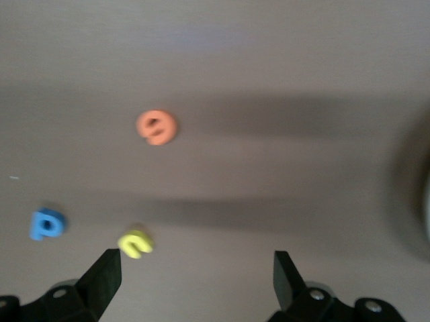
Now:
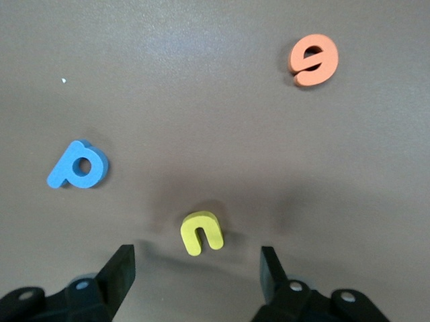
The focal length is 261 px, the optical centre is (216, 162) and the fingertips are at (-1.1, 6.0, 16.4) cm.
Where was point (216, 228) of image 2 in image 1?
[142, 240]
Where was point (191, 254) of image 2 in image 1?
[135, 258]
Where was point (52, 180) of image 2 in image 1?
[33, 237]
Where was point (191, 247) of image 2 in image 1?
[134, 254]
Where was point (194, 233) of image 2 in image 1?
[131, 245]
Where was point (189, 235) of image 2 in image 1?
[128, 248]
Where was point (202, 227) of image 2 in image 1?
[133, 242]
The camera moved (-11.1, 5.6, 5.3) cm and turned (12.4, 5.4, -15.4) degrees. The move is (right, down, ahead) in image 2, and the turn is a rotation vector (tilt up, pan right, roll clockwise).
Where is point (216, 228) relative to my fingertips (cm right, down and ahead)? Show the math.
Match in image 1: (142, 240)
Lens distortion: small
Without the rotation = (142, 240) rotated by (-12.4, -5.4, 15.4) degrees = (78, 281)
Disparity in x = 78 - 216 = -138 px
Pixels from centre = 78 - 216 = -138 px
Depth = (focal length * move right - pixels from centre * move ahead) / disparity = (261 * (-11.1) - (-138) * 5.3) / (-138) = (-2897.1 - (-731.4)) / (-138) = -2165.7 / (-138) = 15.7 cm
Right of the camera = (x - centre x) * depth / focal length = (216 - 216) * 15.7 / 261 = 0.0 cm
Down from the camera = (y - centre y) * depth / focal length = (228 - 162) * 15.7 / 261 = 4.0 cm
Offset = (right, down, depth) - fingertips = (0.0, 4.0, 15.7) - (-1.1, 6.0, 16.4) = (1.1, -2.0, -0.7) cm
Would closing now pinch that exact spot? no
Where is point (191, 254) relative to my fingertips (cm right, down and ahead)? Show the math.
Match in image 1: (135, 258)
Lens distortion: small
Without the rotation = (135, 258) rotated by (-12.4, -5.4, 15.4) degrees = (62, 300)
Disparity in x = 62 - 191 = -129 px
Pixels from centre = 62 - 216 = -154 px
Depth = (focal length * move right - pixels from centre * move ahead) / disparity = (261 * (-11.1) - (-154) * 5.3) / (-129) = (-2897.1 - (-816.2)) / (-129) = -2080.9 / (-129) = 16.1 cm
Right of the camera = (x - centre x) * depth / focal length = (191 - 216) * 16.1 / 261 = -1.5 cm
Down from the camera = (y - centre y) * depth / focal length = (254 - 162) * 16.1 / 261 = 5.7 cm
Offset = (right, down, depth) - fingertips = (-1.5, 5.7, 16.1) - (-1.1, 6.0, 16.4) = (-0.4, -0.3, -0.3) cm
Would closing now pinch that exact spot? yes
